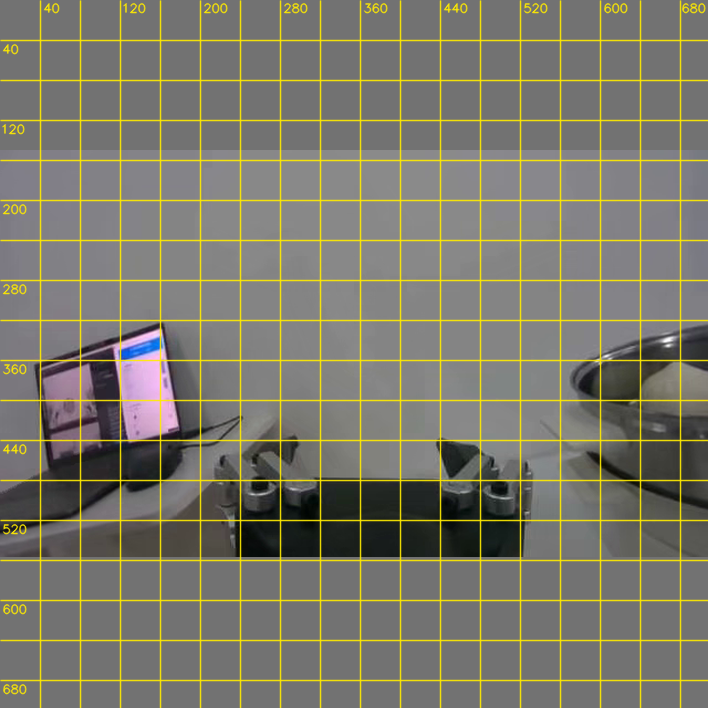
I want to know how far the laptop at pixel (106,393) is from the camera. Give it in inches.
30.6
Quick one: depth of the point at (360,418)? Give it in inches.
28.8
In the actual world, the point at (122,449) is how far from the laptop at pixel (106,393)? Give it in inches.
4.9
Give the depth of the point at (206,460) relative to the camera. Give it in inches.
23.0
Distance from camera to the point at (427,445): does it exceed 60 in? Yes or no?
No
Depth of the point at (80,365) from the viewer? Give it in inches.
31.4
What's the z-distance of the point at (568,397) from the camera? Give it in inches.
25.7
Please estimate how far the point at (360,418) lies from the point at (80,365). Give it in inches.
24.9
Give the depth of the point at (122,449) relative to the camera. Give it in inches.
29.8
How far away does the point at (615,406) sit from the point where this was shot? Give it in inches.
12.6
